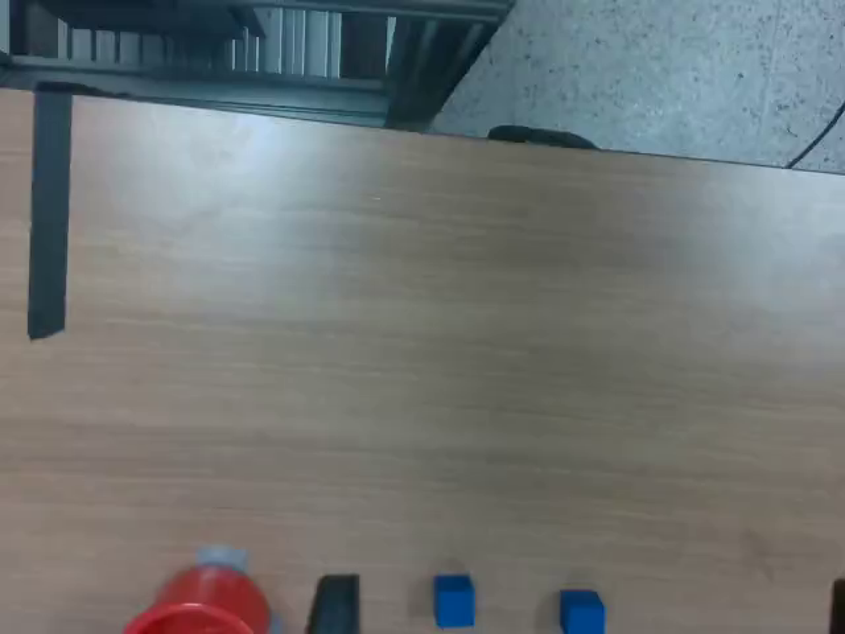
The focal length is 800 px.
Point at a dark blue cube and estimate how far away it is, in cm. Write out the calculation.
Position in the image: (453, 588)
Edge pixels: (435, 601), (474, 601)
Size in the image = 474 - 435 = 39 px
Physical size: about 2.7 cm
Distance from the camera = focal length * physical size / size in the image = 800 * 2.7 / 39 = 55.4 cm
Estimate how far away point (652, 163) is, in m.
0.547
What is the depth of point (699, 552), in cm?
58.3
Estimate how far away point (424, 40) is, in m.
0.564
